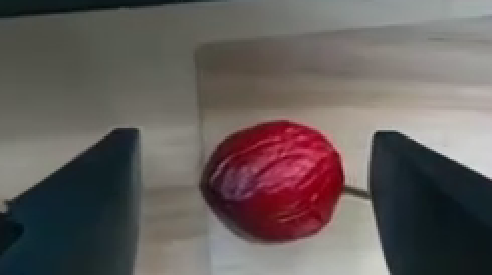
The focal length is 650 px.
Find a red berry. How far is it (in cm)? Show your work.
Location: (276, 181)
Edge pixels: (230, 135), (323, 227)
Size in the image = √((323 − 230)² + (227 − 135)²) = 131 px
Physical size ≈ 2.1 cm
Depth = focal length × physical size / size in the image = 650 × 2.1 / 131 = 10.4 cm
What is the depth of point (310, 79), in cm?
11.9
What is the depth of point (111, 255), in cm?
8.3
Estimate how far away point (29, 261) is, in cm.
6.3
